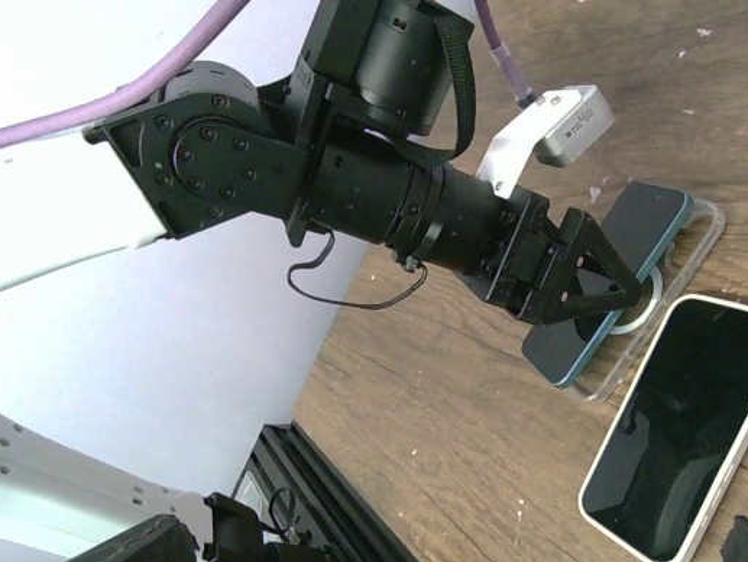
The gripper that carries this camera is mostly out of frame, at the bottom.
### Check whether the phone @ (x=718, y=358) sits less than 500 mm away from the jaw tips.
Yes

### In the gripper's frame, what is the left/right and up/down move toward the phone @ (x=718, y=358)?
145 mm to the right / 67 mm down

